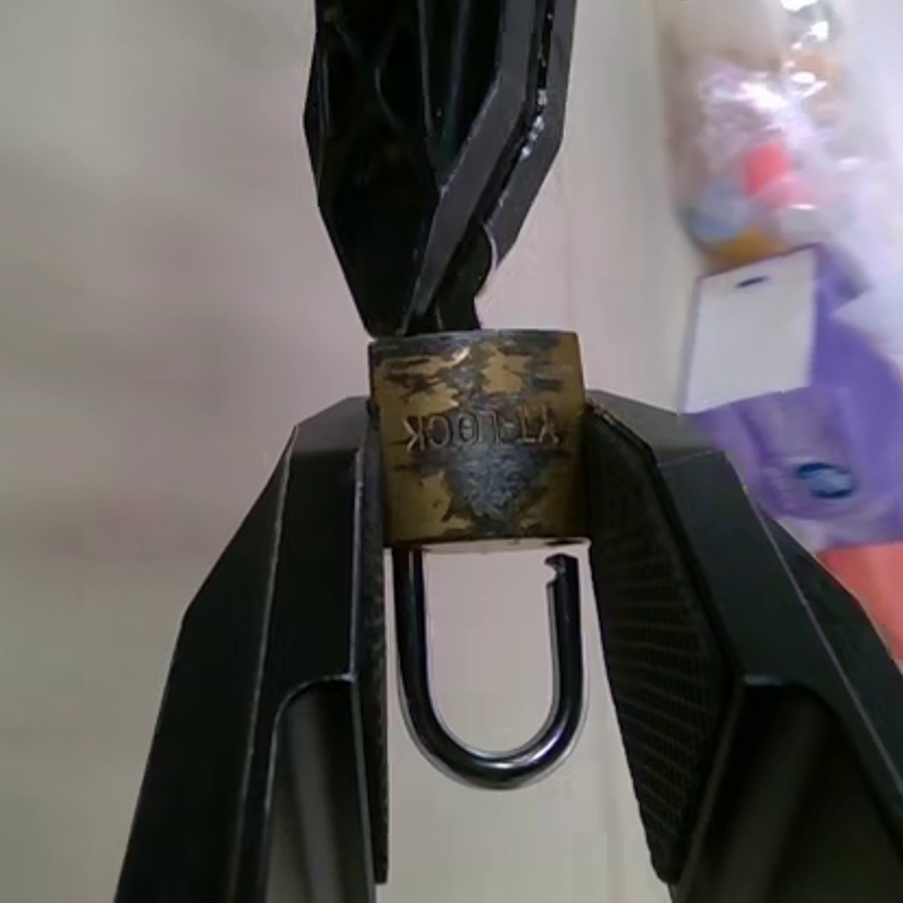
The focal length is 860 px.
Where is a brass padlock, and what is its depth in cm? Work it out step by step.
Location: (477, 436)
Edge pixels: (475, 332), (484, 540)
Size in the image = sqrt((484 - 475)^2 + (540 - 332)^2) = 208 px
Physical size ≈ 2.3 cm
Depth = focal length * physical size / size in the image = 860 * 2.3 / 208 = 9.5 cm
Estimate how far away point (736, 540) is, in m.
0.07
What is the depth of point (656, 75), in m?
0.46
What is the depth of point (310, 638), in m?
0.06
